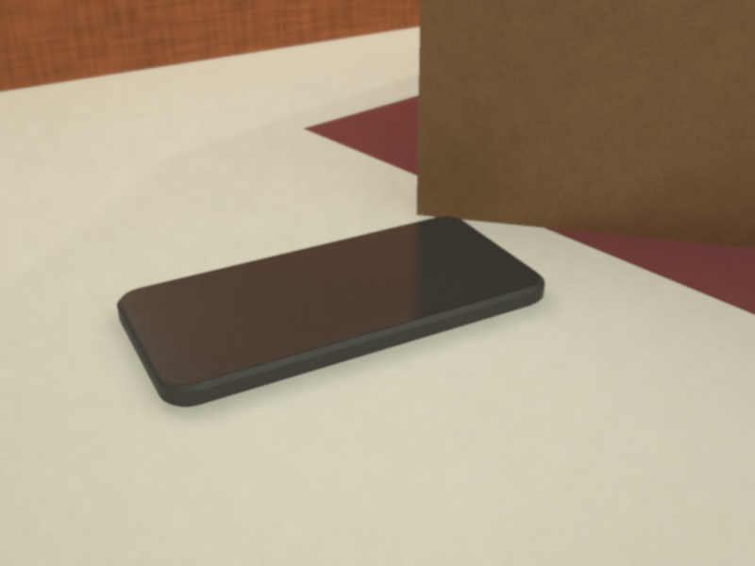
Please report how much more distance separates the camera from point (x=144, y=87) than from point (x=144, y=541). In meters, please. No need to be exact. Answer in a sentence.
Point (x=144, y=87) sits 0.34m further back.
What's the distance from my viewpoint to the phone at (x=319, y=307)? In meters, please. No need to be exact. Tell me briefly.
Close to 0.31m.
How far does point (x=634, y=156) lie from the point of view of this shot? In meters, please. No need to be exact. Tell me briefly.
Somewhere near 0.36m.
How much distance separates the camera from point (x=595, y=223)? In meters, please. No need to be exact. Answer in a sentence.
Its depth is about 0.38m.
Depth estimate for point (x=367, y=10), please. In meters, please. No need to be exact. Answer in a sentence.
The depth is 0.92m.
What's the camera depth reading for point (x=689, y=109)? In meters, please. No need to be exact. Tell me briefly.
0.34m or so.
